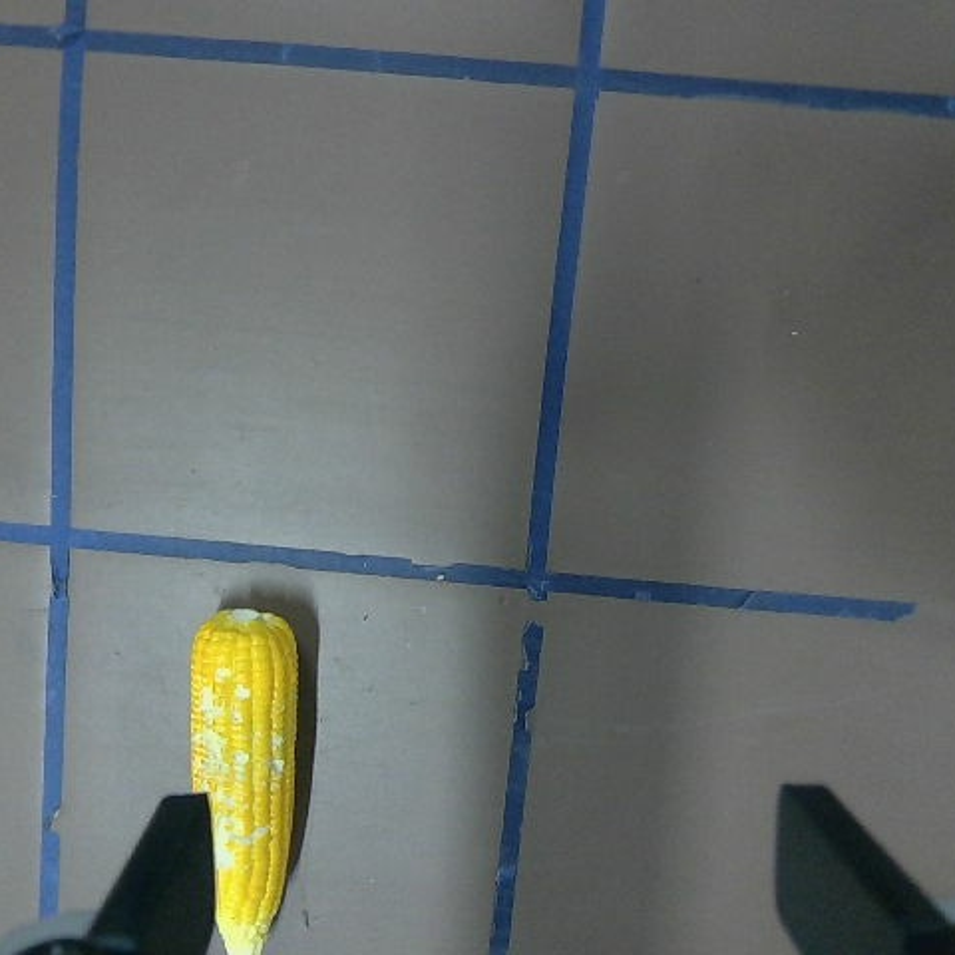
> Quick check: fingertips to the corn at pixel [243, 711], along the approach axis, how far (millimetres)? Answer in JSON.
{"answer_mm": 252}
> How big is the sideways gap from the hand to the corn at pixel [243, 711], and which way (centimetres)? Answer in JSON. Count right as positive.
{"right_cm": -9.3}
